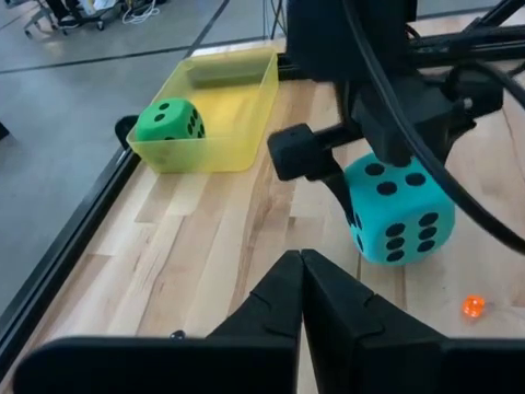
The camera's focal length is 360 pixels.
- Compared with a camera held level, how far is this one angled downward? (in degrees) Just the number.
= 45
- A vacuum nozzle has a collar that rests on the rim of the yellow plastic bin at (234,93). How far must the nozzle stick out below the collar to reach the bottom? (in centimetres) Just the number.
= 6
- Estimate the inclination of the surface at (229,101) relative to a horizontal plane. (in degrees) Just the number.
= 1
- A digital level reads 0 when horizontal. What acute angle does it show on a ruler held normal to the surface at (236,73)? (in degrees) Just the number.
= 7
